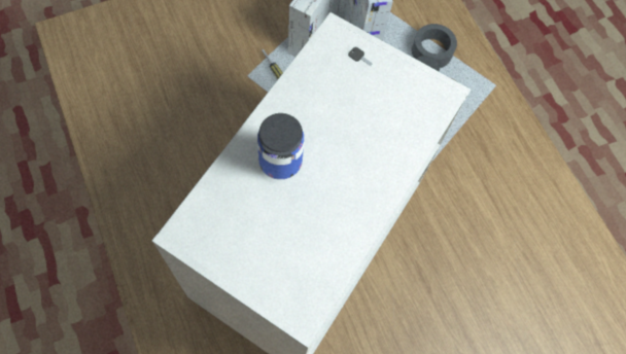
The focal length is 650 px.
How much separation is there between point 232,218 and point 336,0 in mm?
780

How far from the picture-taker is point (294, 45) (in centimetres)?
161.1

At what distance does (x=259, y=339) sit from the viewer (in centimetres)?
125.6

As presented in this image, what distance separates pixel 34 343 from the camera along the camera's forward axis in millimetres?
2141

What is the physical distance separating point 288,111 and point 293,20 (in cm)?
47.7

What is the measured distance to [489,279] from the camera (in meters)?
1.469

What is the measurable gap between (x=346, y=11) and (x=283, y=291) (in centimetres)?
91.8

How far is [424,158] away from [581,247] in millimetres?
622

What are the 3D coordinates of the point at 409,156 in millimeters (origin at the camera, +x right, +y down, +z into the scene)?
(161, -34, 1092)

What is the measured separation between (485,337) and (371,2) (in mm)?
758

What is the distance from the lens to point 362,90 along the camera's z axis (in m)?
1.136

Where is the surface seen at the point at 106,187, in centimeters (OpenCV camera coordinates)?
(-48.1, 2.5, 150.5)

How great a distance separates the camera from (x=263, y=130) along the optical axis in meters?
0.975

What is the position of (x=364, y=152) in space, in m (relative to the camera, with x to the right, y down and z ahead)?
(0.087, -0.041, 1.091)

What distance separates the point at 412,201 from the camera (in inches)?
60.20

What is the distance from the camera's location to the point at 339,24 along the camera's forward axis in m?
1.184

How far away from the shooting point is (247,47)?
5.461ft

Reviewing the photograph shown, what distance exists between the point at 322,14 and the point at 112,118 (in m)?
0.570
